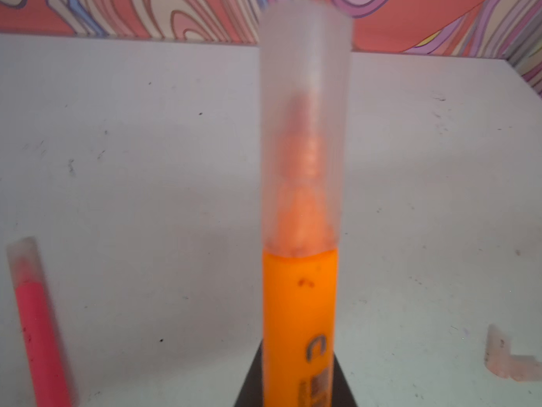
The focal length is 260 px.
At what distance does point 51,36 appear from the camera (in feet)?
1.208

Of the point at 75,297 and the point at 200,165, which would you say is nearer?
the point at 75,297

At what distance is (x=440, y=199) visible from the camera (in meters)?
0.324

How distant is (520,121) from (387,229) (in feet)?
1.285

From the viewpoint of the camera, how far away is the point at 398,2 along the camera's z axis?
1.476 feet

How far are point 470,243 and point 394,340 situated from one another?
161 millimetres

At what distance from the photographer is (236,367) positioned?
0.694 ft

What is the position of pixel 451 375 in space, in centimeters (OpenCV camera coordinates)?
(16.5, 14.7, 22.5)

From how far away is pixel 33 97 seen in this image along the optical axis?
1.042 ft

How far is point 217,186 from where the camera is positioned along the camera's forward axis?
11.42 inches

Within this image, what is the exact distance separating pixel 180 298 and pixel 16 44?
14.62 inches

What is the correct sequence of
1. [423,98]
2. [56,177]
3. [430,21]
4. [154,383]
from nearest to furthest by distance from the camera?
[154,383], [56,177], [423,98], [430,21]

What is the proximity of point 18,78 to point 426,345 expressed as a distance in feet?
1.689

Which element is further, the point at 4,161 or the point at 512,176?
the point at 512,176

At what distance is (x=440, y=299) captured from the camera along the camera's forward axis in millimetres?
258

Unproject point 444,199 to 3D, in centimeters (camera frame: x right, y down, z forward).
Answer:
(22.8, -0.5, 32.4)

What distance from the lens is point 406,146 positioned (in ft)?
1.193

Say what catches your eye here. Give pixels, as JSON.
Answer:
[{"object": "clear cap", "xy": [304, 116]}]
